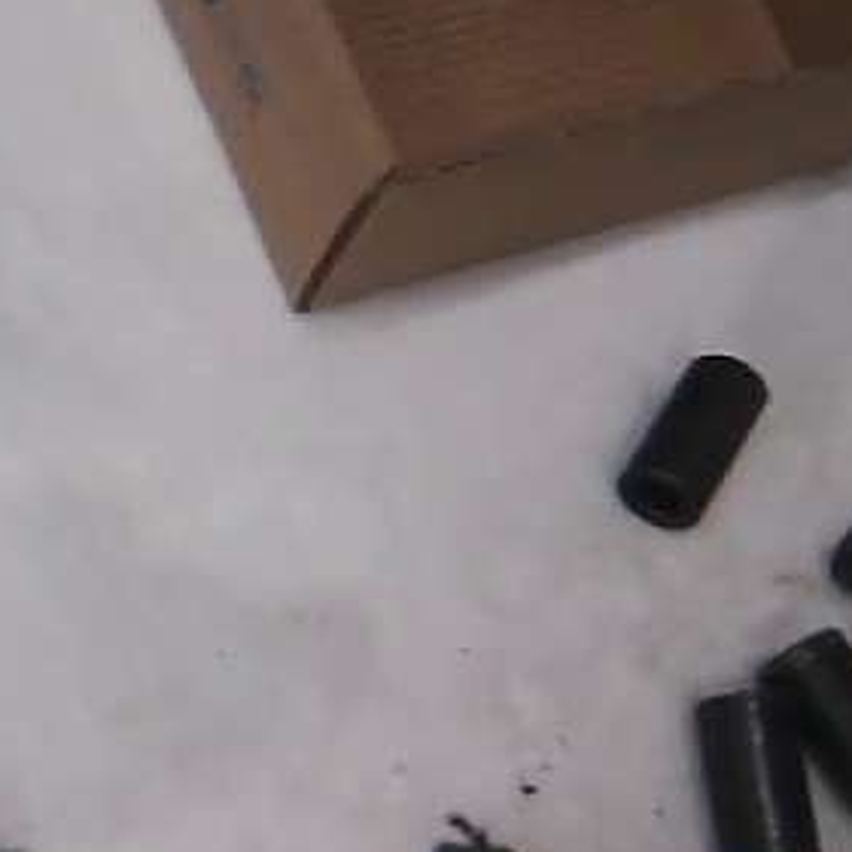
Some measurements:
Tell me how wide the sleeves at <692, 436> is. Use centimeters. about 1.8 cm
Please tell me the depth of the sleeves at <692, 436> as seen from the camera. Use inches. about 11.8 in
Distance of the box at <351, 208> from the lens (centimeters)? about 27.0 cm
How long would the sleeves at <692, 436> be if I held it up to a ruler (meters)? about 0.038 m
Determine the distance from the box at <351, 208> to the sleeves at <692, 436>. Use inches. about 3.4 in
